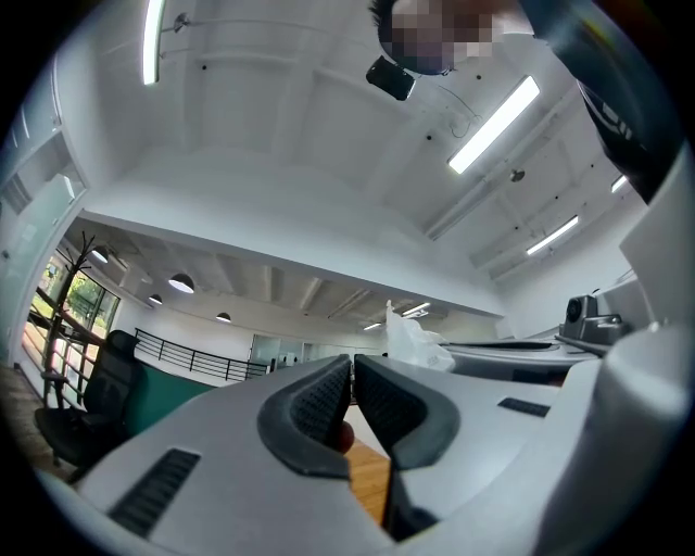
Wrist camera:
Prompt: Work out how far the surface at (419, 226) is from the camera's viewpoint.
A) 2.6 metres
B) 5.5 metres
Response: A

Prompt: Is the camera closer to the surface at (500, 240) than to the surface at (206, 306)?
A) Yes
B) No
Response: A

Prompt: What's the depth of the surface at (217, 164) in this frame?
A) 1.0 metres
B) 1.5 metres
Response: B

Prompt: Length of the straight line joining the surface at (217, 164) and the surface at (500, 240)?
A) 4.9 metres
B) 7.2 metres
Response: A

Prompt: Given the surface at (300, 129) and the surface at (292, 289), return the one farther from the camera.
A) the surface at (300, 129)
B) the surface at (292, 289)
Response: B

Prompt: What depth does the camera see the surface at (335, 155) at?
A) 1.9 metres
B) 2.7 metres
C) 1.4 metres
Response: A

